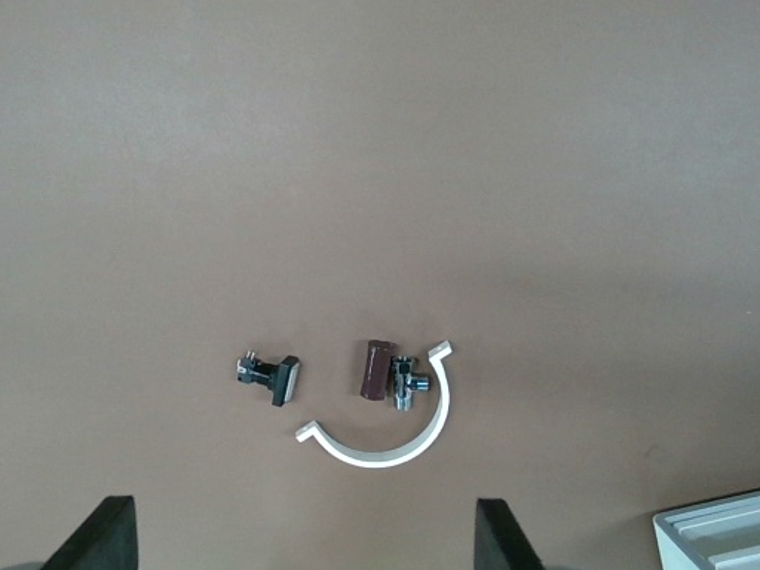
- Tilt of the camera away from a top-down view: 10°
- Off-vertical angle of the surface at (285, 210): 90°
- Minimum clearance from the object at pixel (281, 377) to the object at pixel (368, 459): 0.04 m
